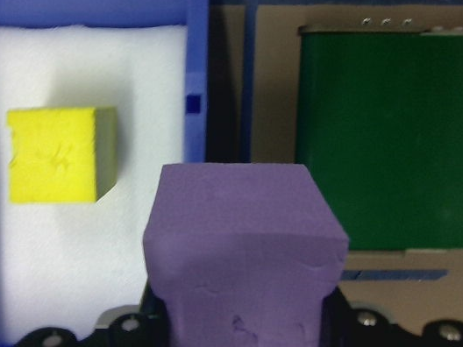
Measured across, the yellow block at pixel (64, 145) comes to 7.5 cm.
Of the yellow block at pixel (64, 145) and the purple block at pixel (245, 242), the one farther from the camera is the yellow block.
